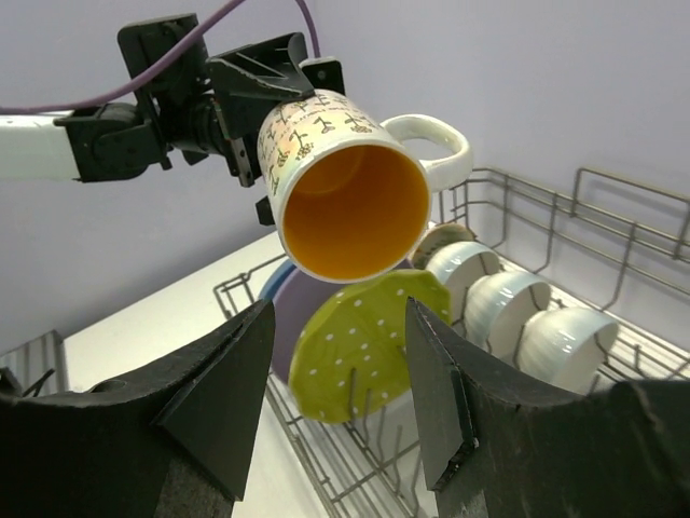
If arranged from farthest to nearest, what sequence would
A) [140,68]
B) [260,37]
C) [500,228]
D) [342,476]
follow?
[260,37] > [500,228] > [342,476] > [140,68]

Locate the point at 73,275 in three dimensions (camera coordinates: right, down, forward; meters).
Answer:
(-0.533, 0.036, 0.799)

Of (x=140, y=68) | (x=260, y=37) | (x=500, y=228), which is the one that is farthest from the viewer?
(x=260, y=37)

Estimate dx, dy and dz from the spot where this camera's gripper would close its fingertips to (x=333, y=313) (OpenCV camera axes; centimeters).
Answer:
(-1.3, 3.3, 23.5)

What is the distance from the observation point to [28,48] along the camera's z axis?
630 millimetres

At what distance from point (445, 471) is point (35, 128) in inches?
17.02

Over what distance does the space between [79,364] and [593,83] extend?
870mm

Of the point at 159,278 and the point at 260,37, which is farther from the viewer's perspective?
the point at 159,278

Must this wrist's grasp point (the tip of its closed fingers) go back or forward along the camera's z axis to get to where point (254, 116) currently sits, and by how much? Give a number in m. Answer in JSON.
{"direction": "forward", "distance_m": 0.185}

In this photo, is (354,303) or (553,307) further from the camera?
(553,307)

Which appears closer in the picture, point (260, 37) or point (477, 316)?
point (477, 316)

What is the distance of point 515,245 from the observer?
0.69m

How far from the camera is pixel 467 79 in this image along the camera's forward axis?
629 millimetres

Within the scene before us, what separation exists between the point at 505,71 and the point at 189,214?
2.123 feet

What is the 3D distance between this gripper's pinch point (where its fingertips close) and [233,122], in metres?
0.24

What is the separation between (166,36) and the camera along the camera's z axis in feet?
1.15

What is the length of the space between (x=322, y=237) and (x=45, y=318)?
0.79 metres

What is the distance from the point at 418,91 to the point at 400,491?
23.92 inches

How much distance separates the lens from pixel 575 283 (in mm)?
621

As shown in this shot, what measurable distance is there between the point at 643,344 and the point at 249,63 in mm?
557

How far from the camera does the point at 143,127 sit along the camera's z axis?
383mm

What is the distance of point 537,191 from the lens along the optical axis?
612mm

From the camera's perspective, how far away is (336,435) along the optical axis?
514mm

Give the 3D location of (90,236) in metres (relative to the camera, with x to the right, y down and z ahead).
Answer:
(-0.495, -0.038, 0.788)

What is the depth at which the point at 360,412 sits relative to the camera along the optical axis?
0.48 meters

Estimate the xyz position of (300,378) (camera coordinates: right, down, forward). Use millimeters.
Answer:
(-52, 119, 415)

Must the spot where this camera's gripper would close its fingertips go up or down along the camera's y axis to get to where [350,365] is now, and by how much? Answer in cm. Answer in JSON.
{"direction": "down", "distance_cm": 9.3}
